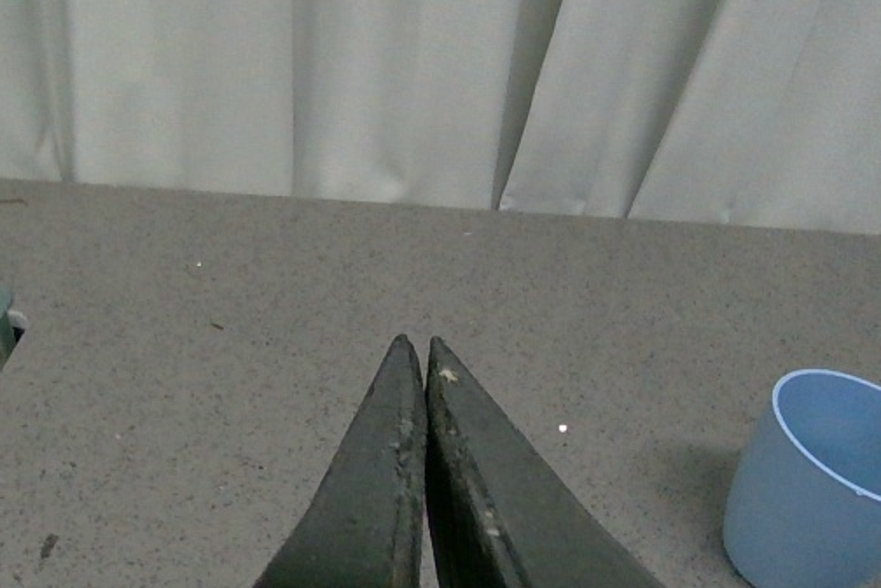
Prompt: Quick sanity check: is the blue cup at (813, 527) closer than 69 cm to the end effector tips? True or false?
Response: True.

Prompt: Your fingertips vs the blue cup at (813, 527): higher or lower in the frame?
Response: Higher.

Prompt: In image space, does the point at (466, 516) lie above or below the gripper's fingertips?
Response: Below.

